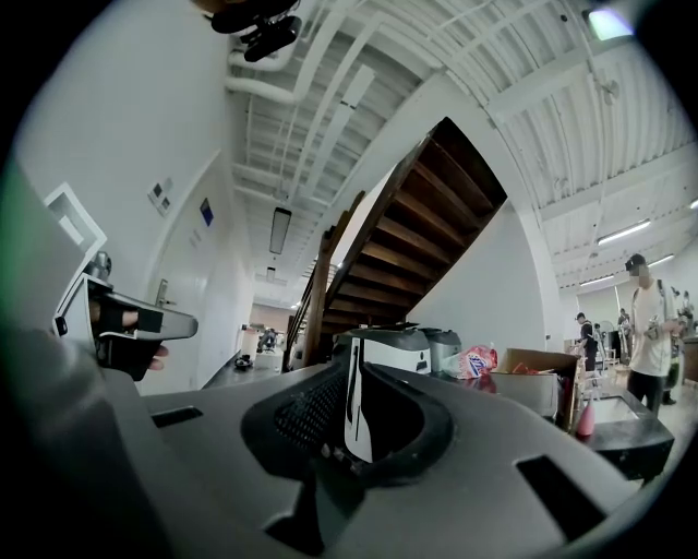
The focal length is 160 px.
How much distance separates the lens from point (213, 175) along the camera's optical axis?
3.181 feet

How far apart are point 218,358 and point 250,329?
186.8 centimetres

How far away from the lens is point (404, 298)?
2379 millimetres

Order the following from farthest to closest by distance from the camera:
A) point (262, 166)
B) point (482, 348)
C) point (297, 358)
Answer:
point (297, 358), point (262, 166), point (482, 348)

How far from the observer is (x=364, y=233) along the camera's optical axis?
1508mm

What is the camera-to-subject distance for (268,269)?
3.94 metres

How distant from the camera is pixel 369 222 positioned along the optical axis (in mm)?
1472

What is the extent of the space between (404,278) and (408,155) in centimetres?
143.1

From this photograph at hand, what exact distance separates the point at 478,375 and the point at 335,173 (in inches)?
84.79

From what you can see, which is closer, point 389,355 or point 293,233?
point 389,355

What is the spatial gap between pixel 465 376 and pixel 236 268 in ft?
10.96

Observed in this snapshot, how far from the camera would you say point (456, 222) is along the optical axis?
1.66 meters

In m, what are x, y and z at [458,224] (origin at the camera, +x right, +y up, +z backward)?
(1.256, 0.688, -1.682)

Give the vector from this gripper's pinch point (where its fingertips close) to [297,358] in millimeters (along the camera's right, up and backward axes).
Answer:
(-765, -1017, -2028)

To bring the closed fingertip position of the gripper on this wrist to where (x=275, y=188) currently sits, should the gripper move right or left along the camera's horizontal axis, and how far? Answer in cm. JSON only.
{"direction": "left", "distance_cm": 89.1}

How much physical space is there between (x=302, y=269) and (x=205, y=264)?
8.814 ft

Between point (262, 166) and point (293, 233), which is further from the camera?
point (293, 233)

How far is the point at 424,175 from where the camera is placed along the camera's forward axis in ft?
3.96

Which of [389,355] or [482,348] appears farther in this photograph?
[389,355]

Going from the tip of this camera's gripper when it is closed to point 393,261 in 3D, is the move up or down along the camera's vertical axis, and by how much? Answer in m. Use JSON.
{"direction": "up", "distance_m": 0.286}

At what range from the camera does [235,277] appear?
2.65 metres

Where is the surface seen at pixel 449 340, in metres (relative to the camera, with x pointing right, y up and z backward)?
(0.974, -0.571, -1.450)

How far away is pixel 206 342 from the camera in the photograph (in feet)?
5.56

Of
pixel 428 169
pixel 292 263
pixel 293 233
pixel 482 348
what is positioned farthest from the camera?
pixel 292 263

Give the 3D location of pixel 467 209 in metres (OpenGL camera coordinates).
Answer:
(1.313, 0.839, -1.558)

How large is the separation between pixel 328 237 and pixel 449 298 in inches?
73.46

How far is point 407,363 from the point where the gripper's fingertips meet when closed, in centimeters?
99.5
